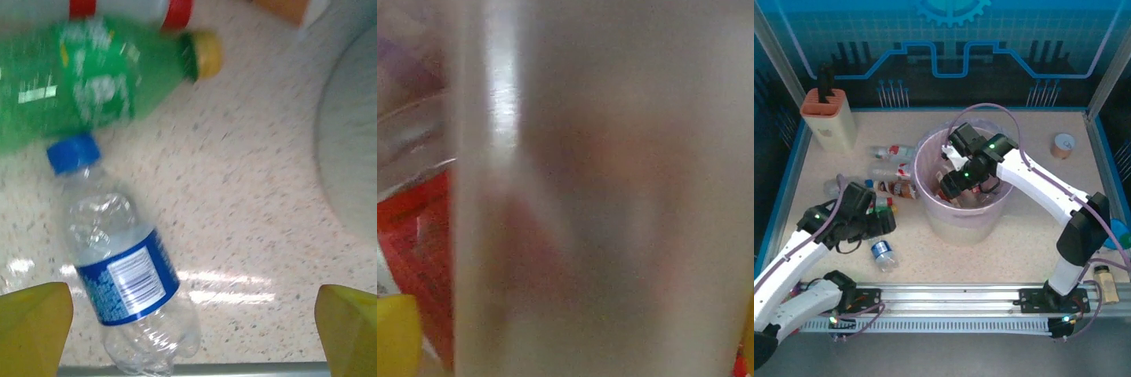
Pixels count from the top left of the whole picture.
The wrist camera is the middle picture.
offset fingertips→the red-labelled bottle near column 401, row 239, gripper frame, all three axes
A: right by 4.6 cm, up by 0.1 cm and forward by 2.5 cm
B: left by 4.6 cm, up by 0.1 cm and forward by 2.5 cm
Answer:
B
